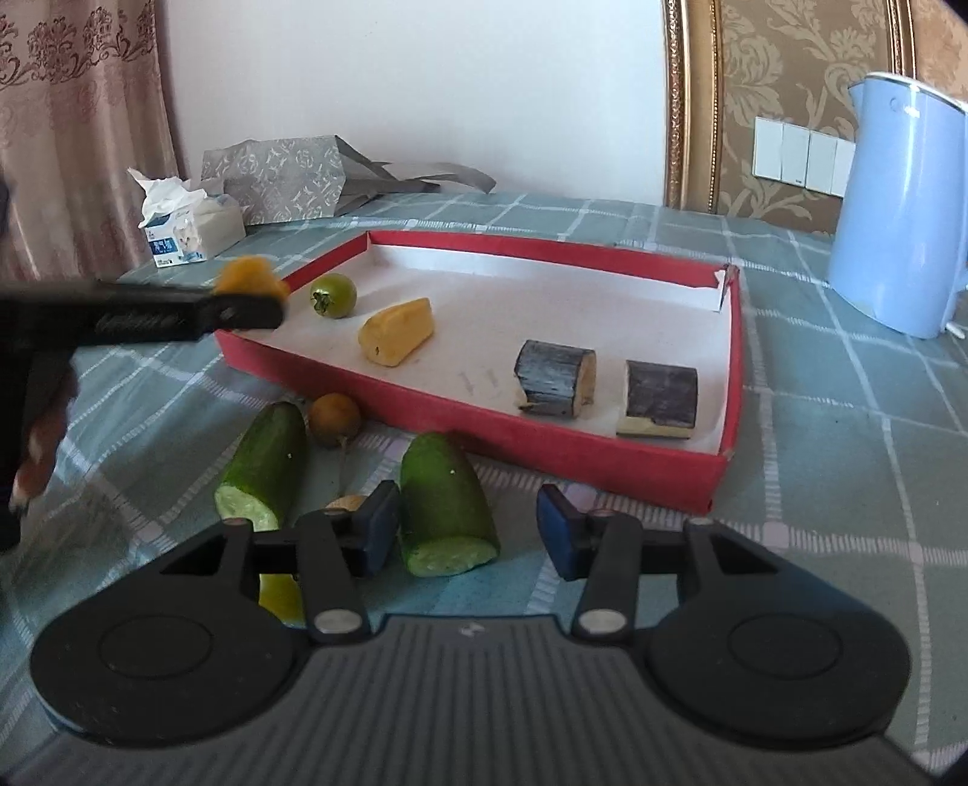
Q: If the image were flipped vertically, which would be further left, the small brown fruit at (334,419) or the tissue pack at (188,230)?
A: The tissue pack
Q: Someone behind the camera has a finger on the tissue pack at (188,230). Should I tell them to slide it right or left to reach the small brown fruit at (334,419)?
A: Right
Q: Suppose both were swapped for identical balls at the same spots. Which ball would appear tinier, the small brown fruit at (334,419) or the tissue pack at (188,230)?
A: The tissue pack
